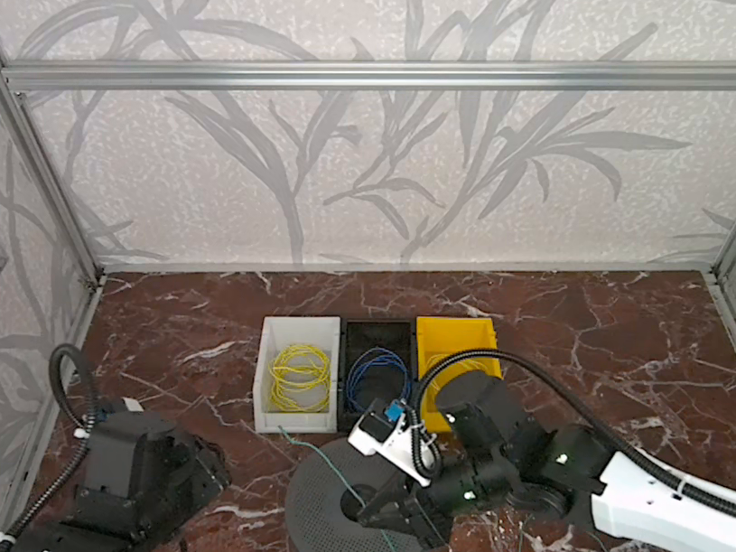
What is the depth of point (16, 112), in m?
0.98
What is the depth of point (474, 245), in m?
1.25
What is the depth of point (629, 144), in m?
1.09
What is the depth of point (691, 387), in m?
1.08
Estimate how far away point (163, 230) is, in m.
1.21
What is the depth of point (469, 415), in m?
0.60
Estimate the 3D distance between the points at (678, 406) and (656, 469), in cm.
57.6
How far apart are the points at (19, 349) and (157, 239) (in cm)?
30.8
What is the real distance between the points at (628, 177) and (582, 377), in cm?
35.4
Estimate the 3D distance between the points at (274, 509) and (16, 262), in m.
0.57
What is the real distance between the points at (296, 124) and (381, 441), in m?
0.60
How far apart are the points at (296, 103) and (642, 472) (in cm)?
75.2
